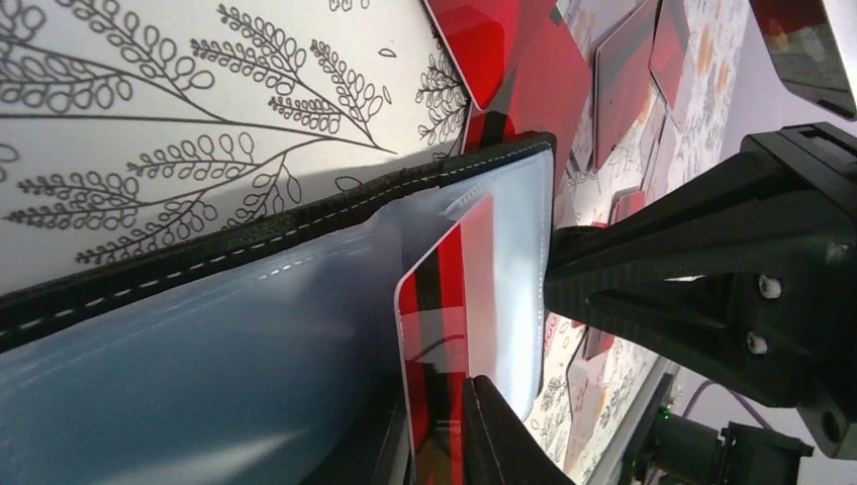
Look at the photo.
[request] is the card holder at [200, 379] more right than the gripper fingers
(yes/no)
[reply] No.
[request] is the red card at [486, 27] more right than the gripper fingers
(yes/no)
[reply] Yes.
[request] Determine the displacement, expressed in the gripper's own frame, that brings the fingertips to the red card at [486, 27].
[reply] Right: 1.1cm, then up: 7.4cm, then forward: 4.8cm.
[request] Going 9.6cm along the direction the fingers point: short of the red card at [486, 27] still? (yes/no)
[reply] No.
